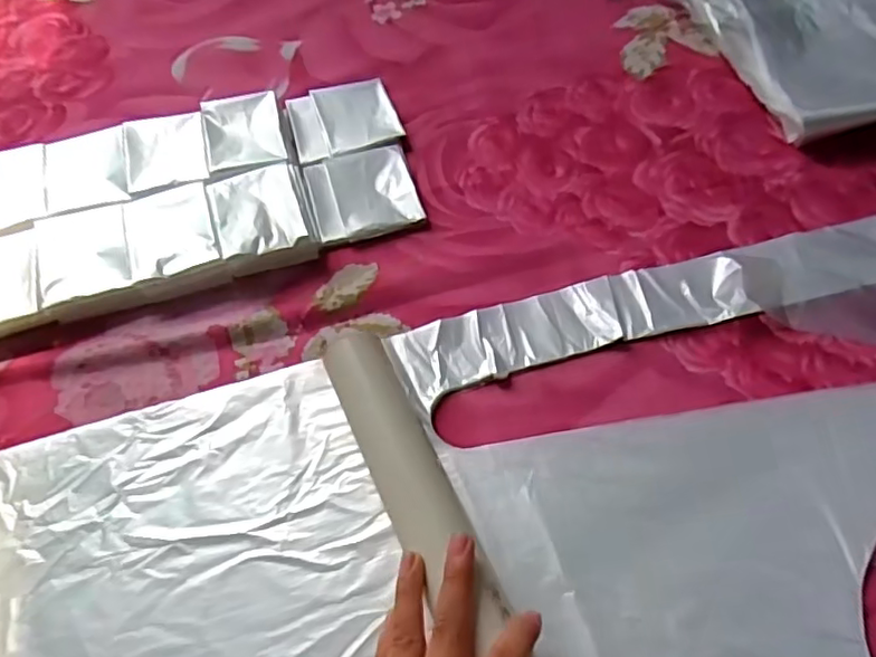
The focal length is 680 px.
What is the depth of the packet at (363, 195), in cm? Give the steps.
Opposite edges: (310, 208), (412, 181)
Physical span ≈ 8.3 cm
Span in pixels = √((412 - 310)² + (208 - 181)²) = 106 px
Distance = focal length × physical span / span in pixels = 680 × 8.3 / 106 = 53.2 cm
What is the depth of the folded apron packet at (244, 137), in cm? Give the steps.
Opposite edges: (205, 139), (280, 126)
Physical span ≈ 6.3 cm
Span in pixels = √((280 - 205)² + (139 - 126)²) = 76 px
Distance = focal length × physical span / span in pixels = 680 × 6.3 / 76 = 56.4 cm
